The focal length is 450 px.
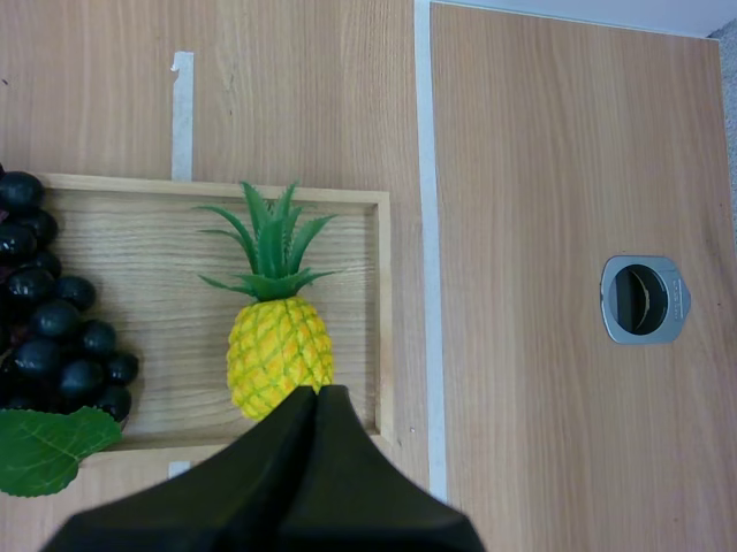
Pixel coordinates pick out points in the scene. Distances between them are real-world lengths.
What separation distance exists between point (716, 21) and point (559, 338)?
29.4 cm

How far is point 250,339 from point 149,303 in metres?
0.085

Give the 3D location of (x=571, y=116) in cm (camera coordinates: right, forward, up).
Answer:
(15.7, 34.8, 12.9)

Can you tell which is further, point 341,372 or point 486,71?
point 486,71

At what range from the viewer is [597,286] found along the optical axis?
1.121 feet

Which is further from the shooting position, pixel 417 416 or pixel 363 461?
pixel 417 416

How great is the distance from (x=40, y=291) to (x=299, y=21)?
9.29 inches

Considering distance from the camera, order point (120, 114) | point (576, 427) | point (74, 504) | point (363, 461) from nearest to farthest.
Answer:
point (363, 461) → point (74, 504) → point (120, 114) → point (576, 427)

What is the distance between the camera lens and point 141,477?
26.6cm

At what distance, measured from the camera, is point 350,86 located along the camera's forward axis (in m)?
0.312

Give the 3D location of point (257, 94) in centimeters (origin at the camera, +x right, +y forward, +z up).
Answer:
(-7.7, 29.8, 12.5)

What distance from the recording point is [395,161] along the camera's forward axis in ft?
1.034

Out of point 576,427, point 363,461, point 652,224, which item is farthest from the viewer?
point 652,224

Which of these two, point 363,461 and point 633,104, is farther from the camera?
point 633,104

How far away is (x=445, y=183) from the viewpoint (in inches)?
12.67

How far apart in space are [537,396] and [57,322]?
30.3 cm

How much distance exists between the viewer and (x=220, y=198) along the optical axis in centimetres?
27.0

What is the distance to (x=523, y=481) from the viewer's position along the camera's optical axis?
0.318 m

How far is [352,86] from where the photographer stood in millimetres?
313

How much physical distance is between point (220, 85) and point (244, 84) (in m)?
0.016

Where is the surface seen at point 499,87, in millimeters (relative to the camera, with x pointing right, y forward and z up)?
(97, 337, 147)

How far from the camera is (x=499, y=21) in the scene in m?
0.341

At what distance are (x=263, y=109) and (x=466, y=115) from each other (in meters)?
0.147
